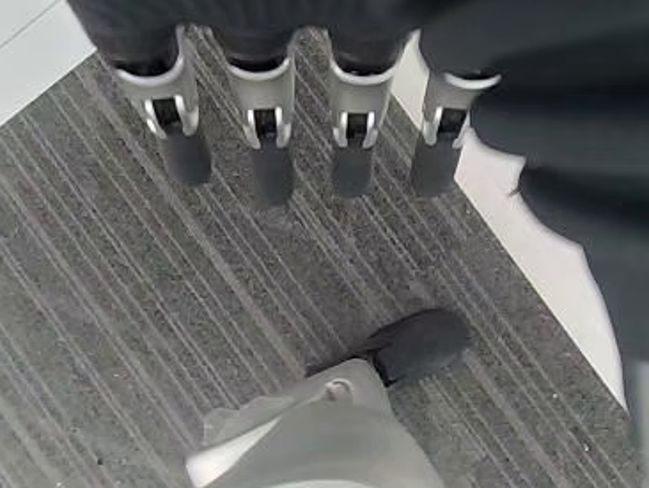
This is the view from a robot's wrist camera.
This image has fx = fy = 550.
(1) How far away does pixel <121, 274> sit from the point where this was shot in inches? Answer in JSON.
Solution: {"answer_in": 25.4}
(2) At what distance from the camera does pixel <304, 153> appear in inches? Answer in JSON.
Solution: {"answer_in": 25.4}
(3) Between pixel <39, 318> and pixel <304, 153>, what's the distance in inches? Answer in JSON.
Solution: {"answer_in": 14.0}
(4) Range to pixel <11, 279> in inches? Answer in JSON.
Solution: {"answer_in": 25.8}
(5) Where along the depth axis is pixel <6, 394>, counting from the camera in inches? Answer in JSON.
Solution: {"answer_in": 25.1}
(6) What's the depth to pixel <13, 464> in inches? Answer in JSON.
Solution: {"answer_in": 24.7}
